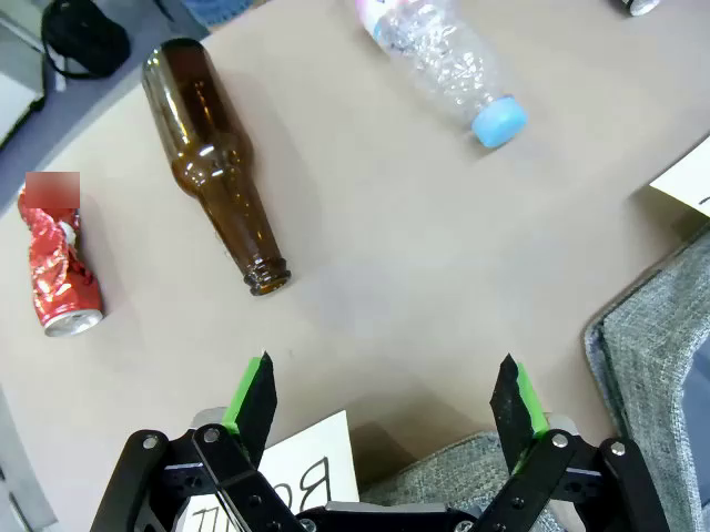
What's the camera's distance to the point at 581,164? Use millimeters. No need to be exact.

228 mm.

Would you say the point at 69,80 is behind the point at 293,355, depth-wise, from the camera's view?

Yep.

Say which is more distant from the camera: the crushed red can at pixel 61,272 or the point at 63,406.

The point at 63,406.

